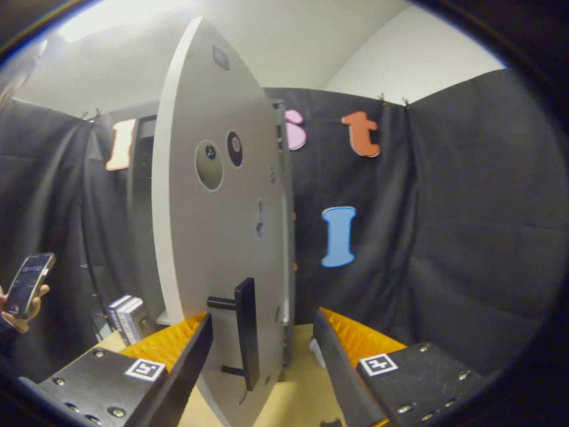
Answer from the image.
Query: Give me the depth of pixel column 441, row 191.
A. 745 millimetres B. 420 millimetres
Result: A.
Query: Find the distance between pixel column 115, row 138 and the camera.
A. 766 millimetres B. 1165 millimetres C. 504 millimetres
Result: A.
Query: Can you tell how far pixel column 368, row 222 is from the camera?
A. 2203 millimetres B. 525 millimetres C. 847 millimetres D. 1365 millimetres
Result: C.
